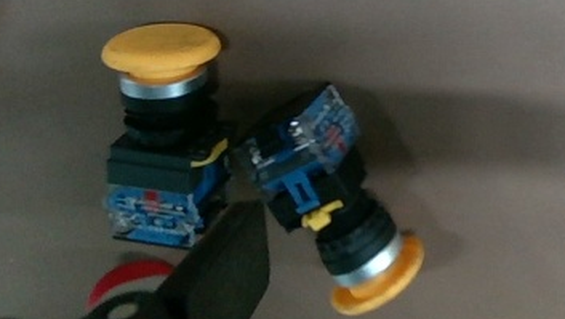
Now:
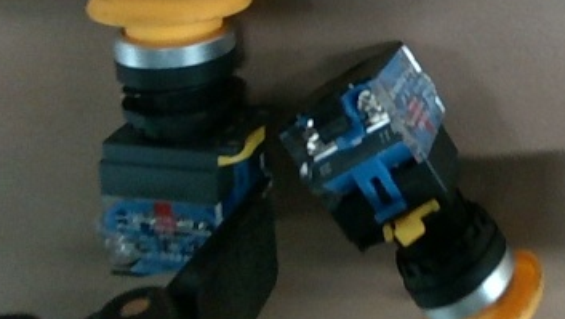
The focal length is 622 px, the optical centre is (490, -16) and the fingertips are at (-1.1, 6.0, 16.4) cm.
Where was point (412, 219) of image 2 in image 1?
[322, 213]
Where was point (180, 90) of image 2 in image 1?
[165, 114]
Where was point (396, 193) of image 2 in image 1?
[312, 194]
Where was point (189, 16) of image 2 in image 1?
[172, 65]
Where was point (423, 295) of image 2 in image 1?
[332, 265]
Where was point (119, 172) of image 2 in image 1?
[120, 168]
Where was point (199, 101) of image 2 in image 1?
[179, 122]
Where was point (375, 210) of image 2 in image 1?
[297, 205]
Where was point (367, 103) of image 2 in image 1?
[295, 130]
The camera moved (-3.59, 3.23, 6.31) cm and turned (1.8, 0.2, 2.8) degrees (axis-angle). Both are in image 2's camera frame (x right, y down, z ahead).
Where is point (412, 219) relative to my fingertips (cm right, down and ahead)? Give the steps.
Match in image 1: (322, 213)
Lens distortion: small
Without the rotation = (322, 213) rotated by (-1.8, -0.2, -2.8) degrees = (330, 244)
Disparity in x = 330 - 412 = -82 px
Pixels from centre = 330 - 490 = -160 px
Depth = (focal length · move right - pixels from centre · move ahead) / disparity = (622 · (-3.59) - (-160) · 6.31) / (-82) = (-2232.98 - (-1009.6)) / (-82) = -1223.38 / (-82) = 14.9 cm
Right of the camera = (x - centre x) · depth / focal length = (412 - 490) · 14.9 / 622 = -1.9 cm
Down from the camera = (y - centre y) · depth / focal length = (219 - (-16)) · 14.9 / 622 = 5.6 cm
Offset = (right, down, depth) - fingertips = (-1.9, 5.6, 14.9) - (-1.1, 6.0, 16.4) = (-0.8, -0.4, -1.5) cm
Is that point where the fingertips would close? yes
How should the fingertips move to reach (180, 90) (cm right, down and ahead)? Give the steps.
Match in image 1: (165, 114)
Lens distortion: small
Without the rotation = (165, 114) rotated by (-1.8, -0.2, -2.8) degrees = (167, 151)
Disparity in y = 151 - 90 = 61 px
Pixels from centre = 151 - (-16) = 167 px
Depth = (focal length · move down - pixels from centre · move ahead) / disparity = (622 · 3.23 - 167 · 6.31) / 61 = (2009.06 - 1053.77) / 61 = 955.29 / 61 = 15.7 cm
Right of the camera = (x - centre x) · depth / focal length = (180 - 490) · 15.7 / 622 = -7.8 cm
Down from the camera = (y - centre y) · depth / focal length = (90 - (-16)) · 15.7 / 622 = 2.7 cm
Offset = (right, down, depth) - fingertips = (-7.8, 2.7, 15.7) - (-1.1, 6.0, 16.4) = (-6.7, -3.3, -0.7) cm
Is that point where the fingertips would close? no
